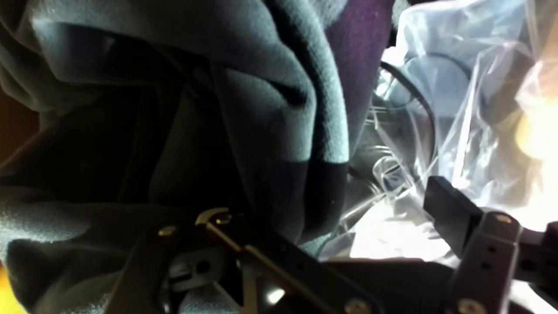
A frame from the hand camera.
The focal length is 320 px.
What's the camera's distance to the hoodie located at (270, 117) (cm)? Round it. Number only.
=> 11
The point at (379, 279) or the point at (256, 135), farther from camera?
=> point at (256, 135)
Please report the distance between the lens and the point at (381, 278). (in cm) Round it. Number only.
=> 9
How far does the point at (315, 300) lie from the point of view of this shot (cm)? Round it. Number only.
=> 7
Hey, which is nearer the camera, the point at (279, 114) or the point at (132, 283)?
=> point at (132, 283)
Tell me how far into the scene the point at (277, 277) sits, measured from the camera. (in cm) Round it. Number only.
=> 8
